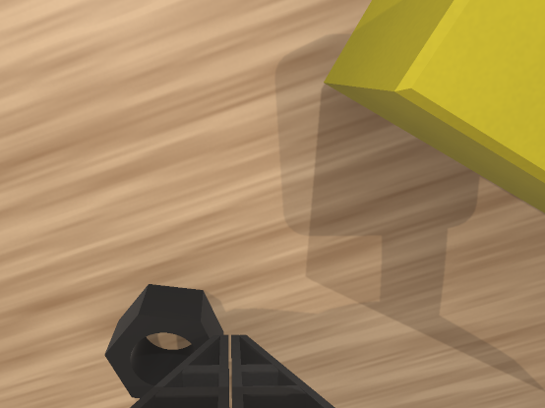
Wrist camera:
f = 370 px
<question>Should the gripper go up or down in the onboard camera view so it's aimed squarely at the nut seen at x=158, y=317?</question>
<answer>up</answer>
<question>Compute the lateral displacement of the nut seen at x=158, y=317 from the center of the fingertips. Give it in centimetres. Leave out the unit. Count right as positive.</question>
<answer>-1.7</answer>
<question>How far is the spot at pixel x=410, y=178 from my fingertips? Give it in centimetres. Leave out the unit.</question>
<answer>6.4</answer>
